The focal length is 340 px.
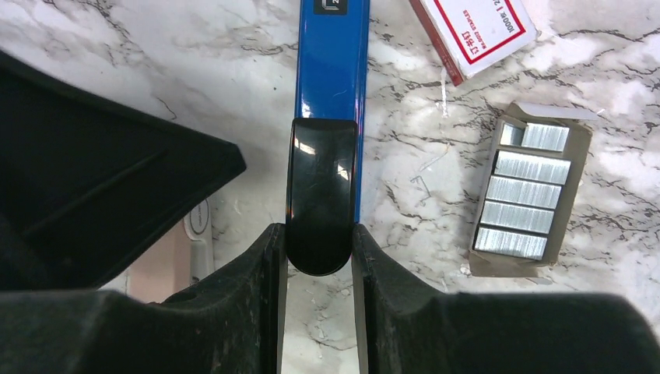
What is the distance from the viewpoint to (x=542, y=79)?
162 mm

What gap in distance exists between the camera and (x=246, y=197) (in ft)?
0.601

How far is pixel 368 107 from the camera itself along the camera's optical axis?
0.558ft

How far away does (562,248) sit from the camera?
175mm

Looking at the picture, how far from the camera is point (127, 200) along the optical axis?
4.30 inches

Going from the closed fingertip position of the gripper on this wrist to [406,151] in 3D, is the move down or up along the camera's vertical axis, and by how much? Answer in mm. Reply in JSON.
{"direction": "up", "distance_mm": 38}

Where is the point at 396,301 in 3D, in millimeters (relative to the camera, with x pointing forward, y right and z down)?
(67, 13, 22)

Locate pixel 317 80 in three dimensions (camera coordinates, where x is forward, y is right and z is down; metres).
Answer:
(0.129, -0.005, -0.041)

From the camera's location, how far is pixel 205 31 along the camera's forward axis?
0.557ft

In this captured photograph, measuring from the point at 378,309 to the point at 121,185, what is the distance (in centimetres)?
8.9

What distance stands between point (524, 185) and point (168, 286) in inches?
6.91

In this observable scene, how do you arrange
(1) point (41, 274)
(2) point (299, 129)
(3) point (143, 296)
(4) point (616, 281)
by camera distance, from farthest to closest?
(4) point (616, 281), (3) point (143, 296), (2) point (299, 129), (1) point (41, 274)

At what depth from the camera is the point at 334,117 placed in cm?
13.0

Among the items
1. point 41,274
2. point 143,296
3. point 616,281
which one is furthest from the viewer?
point 616,281

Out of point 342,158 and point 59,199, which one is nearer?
point 59,199

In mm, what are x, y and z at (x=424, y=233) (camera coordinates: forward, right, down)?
(179, 49, 24)

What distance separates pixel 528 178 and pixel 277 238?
12.4 cm

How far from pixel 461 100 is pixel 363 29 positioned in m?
0.067

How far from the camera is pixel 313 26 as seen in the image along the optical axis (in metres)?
0.127

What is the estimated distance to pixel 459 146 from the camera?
170 mm

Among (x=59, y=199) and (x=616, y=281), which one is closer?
(x=59, y=199)

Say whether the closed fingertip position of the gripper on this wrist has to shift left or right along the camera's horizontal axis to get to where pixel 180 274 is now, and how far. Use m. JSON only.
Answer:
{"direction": "left", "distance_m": 0.066}

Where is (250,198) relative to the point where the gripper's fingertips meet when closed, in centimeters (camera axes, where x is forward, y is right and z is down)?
(3.4, -3.9, -1.4)

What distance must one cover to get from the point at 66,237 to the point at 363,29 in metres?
0.120

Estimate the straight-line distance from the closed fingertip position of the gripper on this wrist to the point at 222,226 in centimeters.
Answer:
6.8

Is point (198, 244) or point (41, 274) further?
point (198, 244)
